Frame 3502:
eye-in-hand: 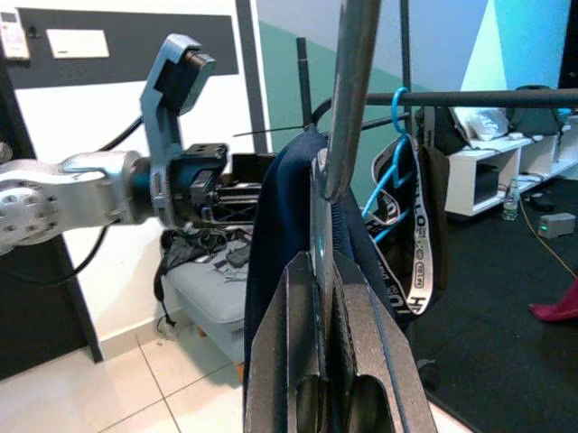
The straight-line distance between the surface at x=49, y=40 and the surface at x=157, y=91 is 104.7 cm.
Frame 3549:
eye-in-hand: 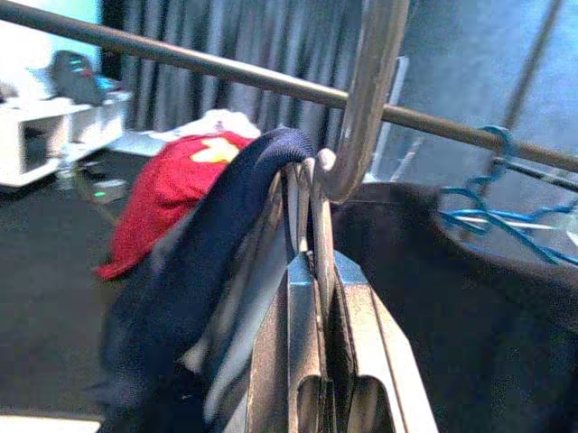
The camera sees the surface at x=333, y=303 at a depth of 8.3 cm.
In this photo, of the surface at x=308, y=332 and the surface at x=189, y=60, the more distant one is the surface at x=189, y=60.
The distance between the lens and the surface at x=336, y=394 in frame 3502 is 6.8 cm.
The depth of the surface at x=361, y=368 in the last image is 6.5 cm.
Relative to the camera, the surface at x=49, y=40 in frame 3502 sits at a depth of 102.8 cm.
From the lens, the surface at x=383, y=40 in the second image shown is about 5.9 cm away.
